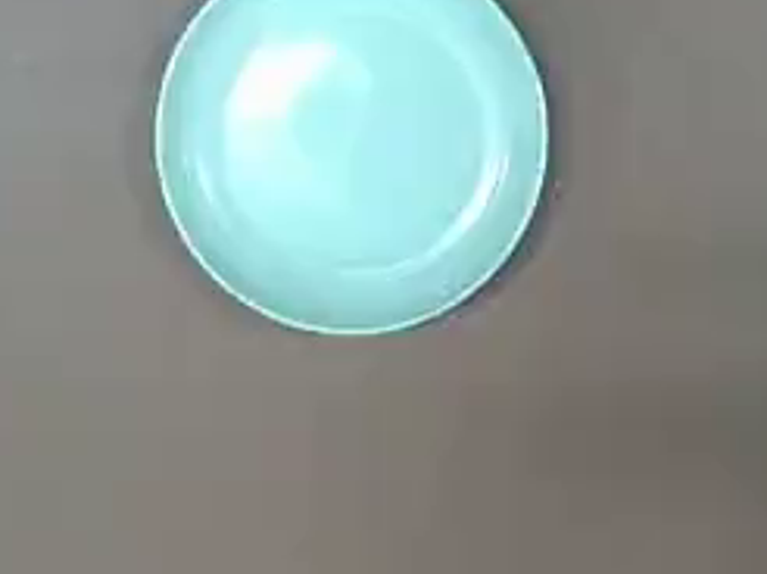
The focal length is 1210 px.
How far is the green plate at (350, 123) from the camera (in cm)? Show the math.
Physical size ≈ 20.0 cm
Edges: (157, 137), (547, 137)
Size in the image = 547 - 157 = 390 px
Depth = focal length · physical size / size in the image = 1210 · 20.0 / 390 = 62.1 cm
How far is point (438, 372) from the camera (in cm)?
65.6
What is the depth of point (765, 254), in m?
0.641
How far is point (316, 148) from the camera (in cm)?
63.4
